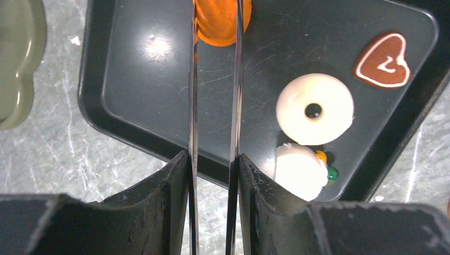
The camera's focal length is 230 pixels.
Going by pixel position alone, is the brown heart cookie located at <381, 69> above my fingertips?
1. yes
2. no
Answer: 1.
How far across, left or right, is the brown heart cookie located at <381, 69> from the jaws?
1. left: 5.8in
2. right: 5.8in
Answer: 2.
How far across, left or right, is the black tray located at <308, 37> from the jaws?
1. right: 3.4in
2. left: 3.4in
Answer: 1.
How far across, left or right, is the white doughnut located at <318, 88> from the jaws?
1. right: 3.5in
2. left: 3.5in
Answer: 1.
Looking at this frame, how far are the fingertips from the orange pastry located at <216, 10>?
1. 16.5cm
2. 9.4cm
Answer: 2.
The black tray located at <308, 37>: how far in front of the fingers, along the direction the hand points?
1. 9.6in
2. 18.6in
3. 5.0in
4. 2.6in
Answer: 3.
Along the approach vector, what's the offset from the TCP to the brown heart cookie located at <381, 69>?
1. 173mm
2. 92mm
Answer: 2.
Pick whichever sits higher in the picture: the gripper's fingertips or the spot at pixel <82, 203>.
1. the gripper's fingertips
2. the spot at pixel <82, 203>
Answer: 1.
